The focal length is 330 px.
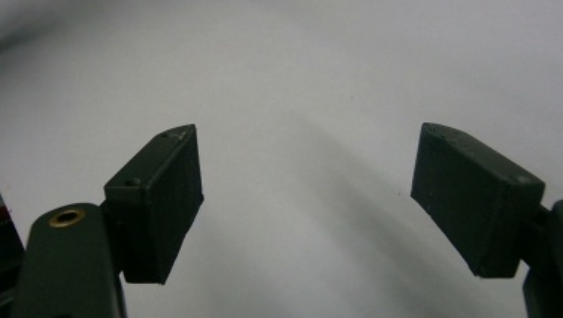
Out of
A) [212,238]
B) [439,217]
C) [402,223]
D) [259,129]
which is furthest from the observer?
[259,129]

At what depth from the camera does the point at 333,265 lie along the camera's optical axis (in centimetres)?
13.9

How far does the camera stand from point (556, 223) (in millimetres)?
64

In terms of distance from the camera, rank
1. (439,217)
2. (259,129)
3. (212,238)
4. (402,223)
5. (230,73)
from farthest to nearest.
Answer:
1. (230,73)
2. (259,129)
3. (212,238)
4. (402,223)
5. (439,217)

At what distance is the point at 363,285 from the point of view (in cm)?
13.2

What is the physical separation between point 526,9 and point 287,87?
0.439 ft

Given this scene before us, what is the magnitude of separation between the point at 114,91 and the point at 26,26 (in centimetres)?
17.1

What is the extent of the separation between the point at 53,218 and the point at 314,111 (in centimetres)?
13.1

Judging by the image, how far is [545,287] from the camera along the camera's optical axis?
6.3 cm

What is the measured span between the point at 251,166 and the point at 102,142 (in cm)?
10.9

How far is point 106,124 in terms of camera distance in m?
0.218

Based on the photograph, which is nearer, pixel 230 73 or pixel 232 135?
pixel 232 135

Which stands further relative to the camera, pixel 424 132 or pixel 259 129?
pixel 259 129

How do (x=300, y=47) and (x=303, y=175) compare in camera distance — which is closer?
(x=303, y=175)

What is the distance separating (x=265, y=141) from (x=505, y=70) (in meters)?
0.125

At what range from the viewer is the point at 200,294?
0.488ft

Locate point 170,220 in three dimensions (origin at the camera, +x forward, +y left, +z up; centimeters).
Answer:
(8.1, 2.7, -1.5)

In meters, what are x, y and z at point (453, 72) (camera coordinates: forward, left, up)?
(0.164, -0.088, 0.044)

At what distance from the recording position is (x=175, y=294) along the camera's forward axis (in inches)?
5.98

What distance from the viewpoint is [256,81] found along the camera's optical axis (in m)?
0.198

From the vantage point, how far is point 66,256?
60mm

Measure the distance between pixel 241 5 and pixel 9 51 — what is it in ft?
0.758

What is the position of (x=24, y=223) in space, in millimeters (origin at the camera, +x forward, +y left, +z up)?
(197, 155, -39)
